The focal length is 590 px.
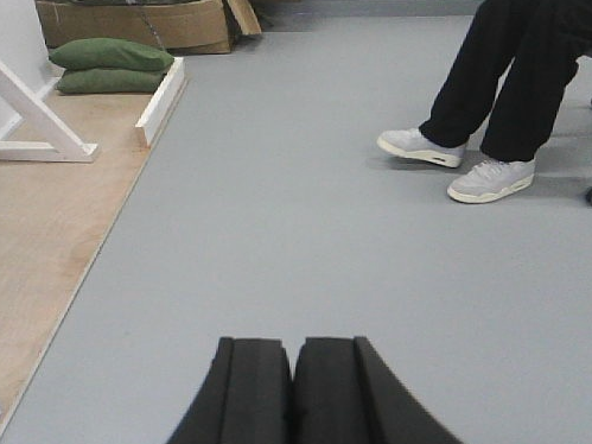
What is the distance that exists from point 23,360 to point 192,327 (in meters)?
0.366

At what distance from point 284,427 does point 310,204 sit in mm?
1660

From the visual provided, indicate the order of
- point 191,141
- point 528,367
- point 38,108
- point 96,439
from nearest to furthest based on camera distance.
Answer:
1. point 96,439
2. point 528,367
3. point 38,108
4. point 191,141

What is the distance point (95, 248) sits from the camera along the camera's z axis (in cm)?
159.0

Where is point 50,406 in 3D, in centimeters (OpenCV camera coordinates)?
(-49.6, 37.3, 118.9)

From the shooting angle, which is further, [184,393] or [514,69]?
[514,69]

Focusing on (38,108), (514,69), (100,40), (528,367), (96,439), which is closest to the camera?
(96,439)

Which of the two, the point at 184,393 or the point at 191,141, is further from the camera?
the point at 191,141

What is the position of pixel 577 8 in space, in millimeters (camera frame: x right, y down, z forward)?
(716, -544, 1515)

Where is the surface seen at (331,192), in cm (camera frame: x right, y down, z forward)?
(11.0, -9.0, 181.6)

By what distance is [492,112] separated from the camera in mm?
1749

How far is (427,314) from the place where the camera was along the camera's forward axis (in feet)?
4.535

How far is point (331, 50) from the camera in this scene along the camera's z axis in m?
2.819

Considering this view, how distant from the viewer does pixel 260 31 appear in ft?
9.656

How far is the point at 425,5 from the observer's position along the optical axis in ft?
10.438

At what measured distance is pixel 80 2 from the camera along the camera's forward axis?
2.672 m

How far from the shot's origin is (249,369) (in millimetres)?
120

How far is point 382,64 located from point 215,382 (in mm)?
2675

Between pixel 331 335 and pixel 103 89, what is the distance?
1.600 metres

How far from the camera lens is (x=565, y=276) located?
148.0 cm

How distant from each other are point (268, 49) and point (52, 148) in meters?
1.269

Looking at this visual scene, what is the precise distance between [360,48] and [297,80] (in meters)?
0.487
